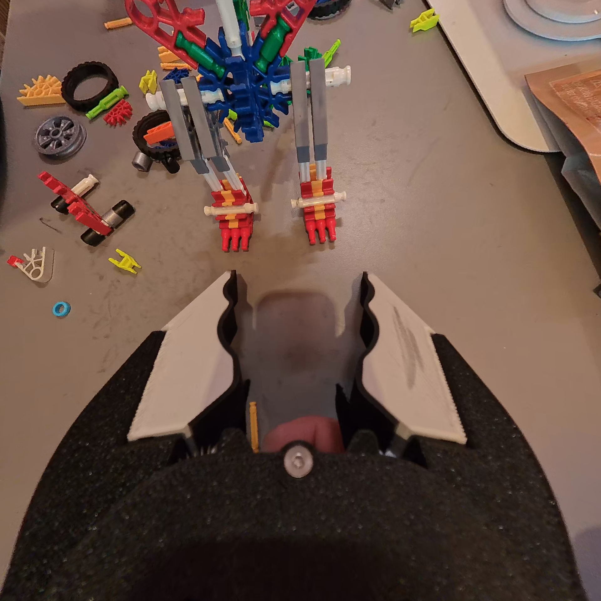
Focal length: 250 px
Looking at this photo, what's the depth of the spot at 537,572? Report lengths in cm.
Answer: around 4.1 centimeters
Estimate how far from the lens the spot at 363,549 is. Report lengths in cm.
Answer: around 4.1 centimeters
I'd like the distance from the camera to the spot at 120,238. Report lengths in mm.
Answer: around 175 millimeters
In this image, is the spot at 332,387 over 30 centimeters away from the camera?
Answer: no
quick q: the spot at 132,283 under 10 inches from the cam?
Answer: yes
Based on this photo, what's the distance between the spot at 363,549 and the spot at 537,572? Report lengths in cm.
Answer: around 2.9 centimeters
